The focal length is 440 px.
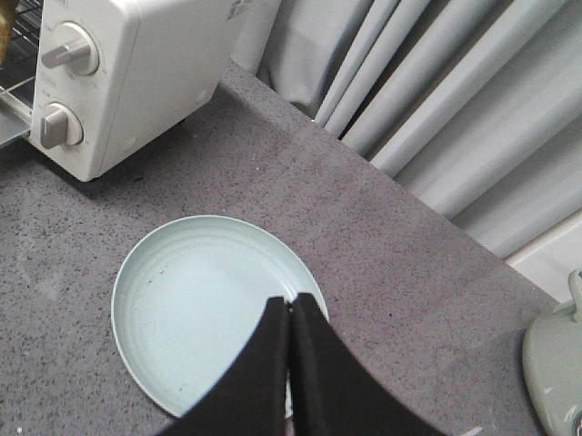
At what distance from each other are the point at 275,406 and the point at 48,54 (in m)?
0.310

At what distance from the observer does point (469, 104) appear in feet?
2.082

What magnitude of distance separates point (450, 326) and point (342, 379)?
1.697ft

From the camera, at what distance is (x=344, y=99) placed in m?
0.650

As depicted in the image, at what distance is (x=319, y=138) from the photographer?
0.663 meters

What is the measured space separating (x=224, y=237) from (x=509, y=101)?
17.04 inches

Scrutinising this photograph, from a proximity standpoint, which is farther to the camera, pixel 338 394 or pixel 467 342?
pixel 467 342

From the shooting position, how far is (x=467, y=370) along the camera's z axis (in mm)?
513

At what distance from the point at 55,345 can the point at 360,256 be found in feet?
1.109

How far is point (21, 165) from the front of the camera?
407mm

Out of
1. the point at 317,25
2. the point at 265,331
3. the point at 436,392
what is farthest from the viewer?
the point at 317,25

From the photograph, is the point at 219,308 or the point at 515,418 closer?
the point at 219,308

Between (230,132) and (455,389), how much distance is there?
401 mm

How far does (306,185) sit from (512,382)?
0.343m

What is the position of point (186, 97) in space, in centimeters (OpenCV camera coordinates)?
(-11.1, -11.4, 45.8)

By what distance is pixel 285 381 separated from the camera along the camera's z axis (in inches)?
2.99

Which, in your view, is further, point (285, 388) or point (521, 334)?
point (521, 334)

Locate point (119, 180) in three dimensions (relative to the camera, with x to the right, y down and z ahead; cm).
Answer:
(-17.6, -2.8, 44.8)

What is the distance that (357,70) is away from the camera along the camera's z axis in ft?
2.070

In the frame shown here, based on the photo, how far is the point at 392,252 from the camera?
0.580 meters

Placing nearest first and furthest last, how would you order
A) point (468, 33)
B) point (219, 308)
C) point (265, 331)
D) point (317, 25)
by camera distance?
1. point (265, 331)
2. point (219, 308)
3. point (468, 33)
4. point (317, 25)

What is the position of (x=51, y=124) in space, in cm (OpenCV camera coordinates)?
(-18.3, -6.3, 33.9)

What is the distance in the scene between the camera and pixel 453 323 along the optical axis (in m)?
0.550
